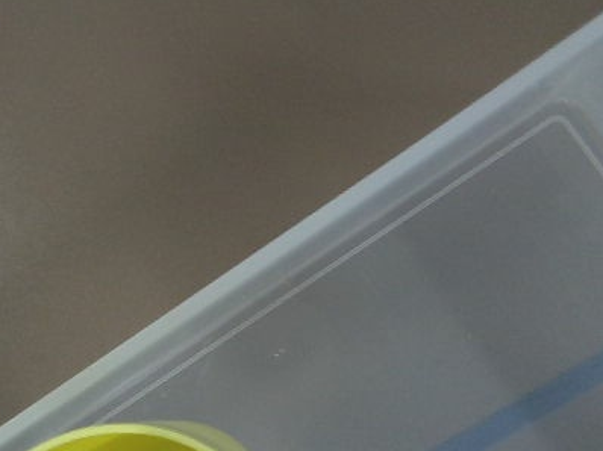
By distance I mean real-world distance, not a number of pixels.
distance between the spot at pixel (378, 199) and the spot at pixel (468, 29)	12.8 centimeters
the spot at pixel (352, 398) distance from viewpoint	27.8 centimeters
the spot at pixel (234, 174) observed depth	28.4 centimeters
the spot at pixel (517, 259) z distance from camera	27.4 centimeters
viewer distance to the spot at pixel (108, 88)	29.0 centimeters
